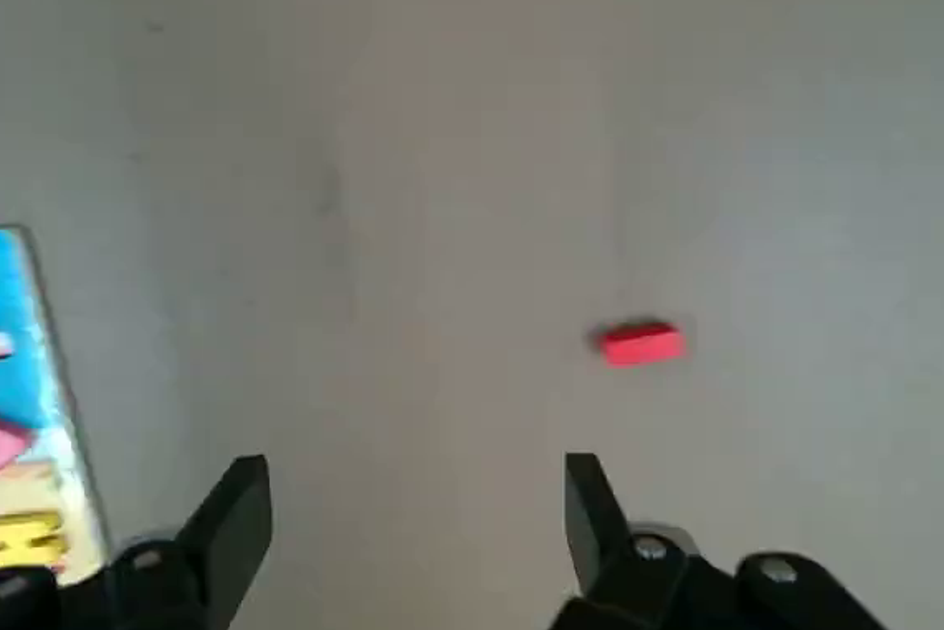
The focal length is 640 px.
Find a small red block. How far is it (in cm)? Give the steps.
Location: (629, 346)
Opposite edges: (600, 349), (681, 338)
Size in pixels = √((681 - 600)² + (349 - 338)²) = 82 px
Real size ≈ 3.4 cm
Depth = focal length · real size / size in pixels = 640 · 3.4 / 82 = 26.5 cm
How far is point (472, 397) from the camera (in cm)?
28.9
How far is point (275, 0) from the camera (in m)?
0.259
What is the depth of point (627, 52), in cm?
25.6
